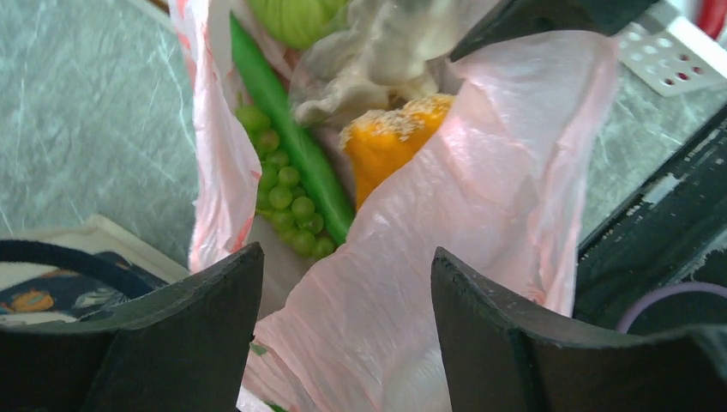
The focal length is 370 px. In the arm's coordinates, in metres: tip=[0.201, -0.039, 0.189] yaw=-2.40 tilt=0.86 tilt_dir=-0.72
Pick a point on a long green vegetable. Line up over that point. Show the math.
Long green vegetable: at (321, 184)
Spot straight below the gripper: (360, 240)
Error right in the picture ~ -0.047 m
Error up in the picture ~ 0.031 m
Picture right, in the arm's axes = (cos(yaw), sin(yaw)) = (cos(-2.40), sin(-2.40)) = (-0.737, -0.675)
Picture up, in the arm's axes = (-sin(yaw), cos(yaw)) = (0.675, -0.737)
Move = error right * picture right + error up * picture up = -0.047 * (-0.737, -0.675) + 0.031 * (0.675, -0.737) = (0.056, 0.009) m
New position = tip + move = (0.201, -0.039) + (0.056, 0.009) = (0.257, -0.030) m
Distance to move = sqrt(0.056**2 + 0.009**2) = 0.057 m
Lined up already (within 0.02 m)? 0.057 >= 0.02, so no
